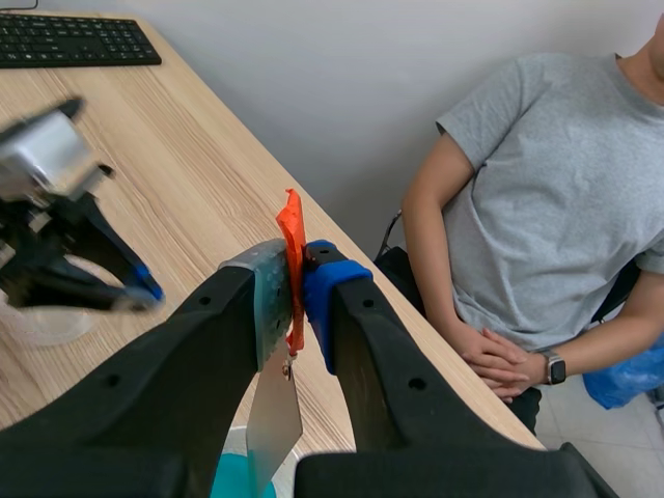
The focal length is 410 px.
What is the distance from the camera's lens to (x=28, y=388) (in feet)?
1.11

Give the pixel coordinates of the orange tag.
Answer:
(294, 259)

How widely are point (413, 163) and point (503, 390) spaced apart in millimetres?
569

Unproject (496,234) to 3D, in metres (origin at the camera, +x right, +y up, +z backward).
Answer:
(0.292, 0.022, -0.746)

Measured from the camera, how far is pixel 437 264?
2.507 feet

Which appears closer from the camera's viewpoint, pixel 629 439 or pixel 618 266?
pixel 618 266

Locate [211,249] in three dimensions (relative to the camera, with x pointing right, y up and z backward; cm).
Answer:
(-15.4, -0.3, -49.6)

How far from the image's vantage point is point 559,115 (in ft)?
2.32

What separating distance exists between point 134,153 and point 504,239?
2.039 feet

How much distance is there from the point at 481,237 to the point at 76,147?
0.68 meters

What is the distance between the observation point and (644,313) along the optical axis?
0.79m

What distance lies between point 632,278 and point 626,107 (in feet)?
1.12

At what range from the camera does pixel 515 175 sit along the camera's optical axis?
735mm

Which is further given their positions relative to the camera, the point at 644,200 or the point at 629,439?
the point at 629,439

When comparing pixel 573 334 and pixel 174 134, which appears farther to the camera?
pixel 573 334

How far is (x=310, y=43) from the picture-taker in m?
0.80

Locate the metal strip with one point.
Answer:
[274,416]

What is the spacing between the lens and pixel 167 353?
0.227ft

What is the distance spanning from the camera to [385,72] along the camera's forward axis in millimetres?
846
